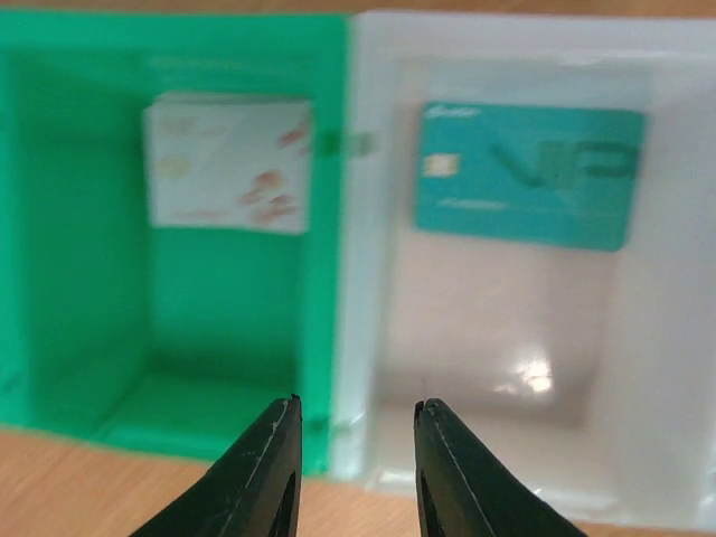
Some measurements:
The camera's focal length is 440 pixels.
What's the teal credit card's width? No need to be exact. 5 centimeters or so.
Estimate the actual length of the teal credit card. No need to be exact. Around 9 centimeters, longest side.
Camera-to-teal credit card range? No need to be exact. 18 centimeters.
